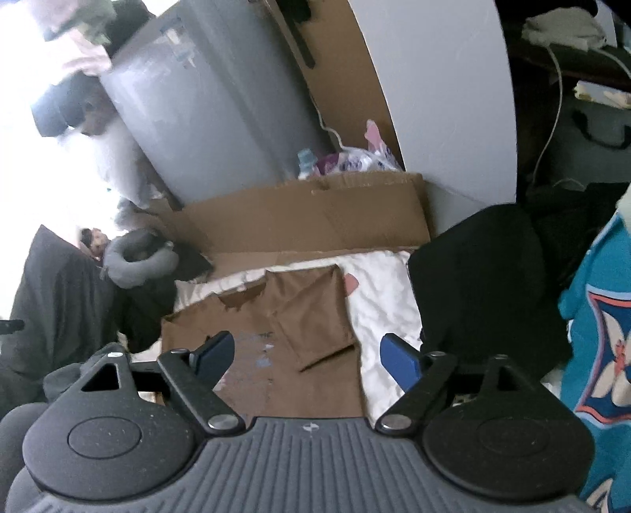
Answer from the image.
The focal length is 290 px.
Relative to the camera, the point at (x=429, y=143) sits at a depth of 0.471 m.
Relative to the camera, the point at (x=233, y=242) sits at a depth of 0.943 m.
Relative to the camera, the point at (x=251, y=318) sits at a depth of 0.707 m.
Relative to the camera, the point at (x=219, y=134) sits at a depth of 0.671 m.
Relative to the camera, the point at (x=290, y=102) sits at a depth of 0.716 m.
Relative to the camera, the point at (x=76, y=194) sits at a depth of 0.797 m.
